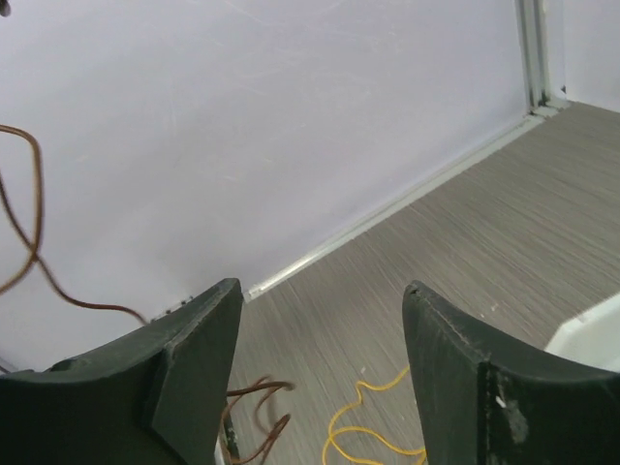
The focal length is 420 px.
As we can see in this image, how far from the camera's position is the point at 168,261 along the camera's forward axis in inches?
26.92

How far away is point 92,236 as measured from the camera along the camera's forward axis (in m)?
0.624

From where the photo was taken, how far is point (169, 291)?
0.712m

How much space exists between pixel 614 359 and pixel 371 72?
493 mm

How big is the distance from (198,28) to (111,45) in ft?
0.347

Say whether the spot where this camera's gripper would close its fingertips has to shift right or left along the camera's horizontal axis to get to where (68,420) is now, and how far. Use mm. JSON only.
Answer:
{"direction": "left", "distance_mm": 34}

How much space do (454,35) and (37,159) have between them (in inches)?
24.88

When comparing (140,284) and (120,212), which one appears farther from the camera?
(140,284)

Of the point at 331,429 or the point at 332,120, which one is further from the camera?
the point at 332,120

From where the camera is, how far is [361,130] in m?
0.688

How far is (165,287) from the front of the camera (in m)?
0.706

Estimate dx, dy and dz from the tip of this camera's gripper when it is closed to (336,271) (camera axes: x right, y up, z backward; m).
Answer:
(0.037, -0.038, -0.473)

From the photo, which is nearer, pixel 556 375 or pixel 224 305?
pixel 556 375

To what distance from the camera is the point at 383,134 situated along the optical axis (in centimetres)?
70.3

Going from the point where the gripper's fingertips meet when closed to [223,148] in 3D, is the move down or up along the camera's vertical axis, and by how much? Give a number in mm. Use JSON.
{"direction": "up", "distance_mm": 143}

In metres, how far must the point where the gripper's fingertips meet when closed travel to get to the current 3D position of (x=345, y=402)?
0.354

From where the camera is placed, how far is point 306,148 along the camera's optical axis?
670 millimetres

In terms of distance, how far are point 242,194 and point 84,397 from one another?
0.624 metres

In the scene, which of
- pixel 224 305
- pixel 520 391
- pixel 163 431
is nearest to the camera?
pixel 520 391

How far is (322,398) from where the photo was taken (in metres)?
0.476

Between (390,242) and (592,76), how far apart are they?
425 mm

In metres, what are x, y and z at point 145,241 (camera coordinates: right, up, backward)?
(-0.252, -0.014, -0.655)

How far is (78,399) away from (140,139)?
58.3 centimetres

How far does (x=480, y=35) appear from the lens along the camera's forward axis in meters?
0.673

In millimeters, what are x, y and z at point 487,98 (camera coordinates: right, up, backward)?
(319, 241, -738)

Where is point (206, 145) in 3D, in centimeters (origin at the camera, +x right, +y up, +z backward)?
(-14.9, 12.6, -61.6)

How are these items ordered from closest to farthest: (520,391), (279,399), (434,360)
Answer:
1. (520,391)
2. (434,360)
3. (279,399)
